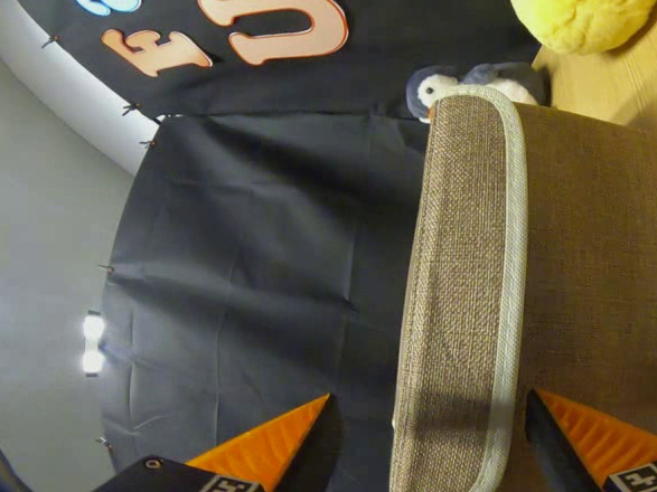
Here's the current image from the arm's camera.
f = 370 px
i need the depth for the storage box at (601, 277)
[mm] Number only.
138

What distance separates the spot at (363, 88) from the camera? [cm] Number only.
90.8

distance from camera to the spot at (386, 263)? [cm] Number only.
94.6

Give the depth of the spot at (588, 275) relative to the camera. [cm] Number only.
14.0

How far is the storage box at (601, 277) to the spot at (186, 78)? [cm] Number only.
122.8

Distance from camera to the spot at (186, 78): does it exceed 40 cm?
Yep

